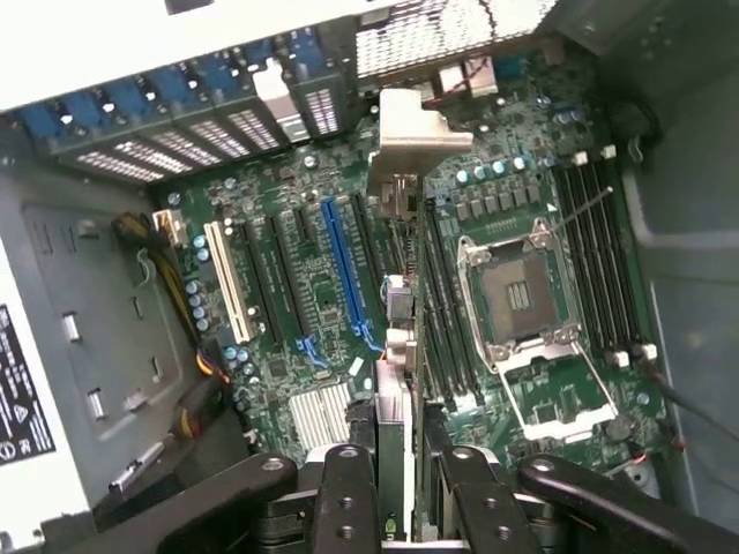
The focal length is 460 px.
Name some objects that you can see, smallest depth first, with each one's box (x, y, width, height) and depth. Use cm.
gray metal computer case: [0, 0, 739, 545]; 22.0 cm
black cable bundle: [111, 212, 88, 135]; 25.7 cm

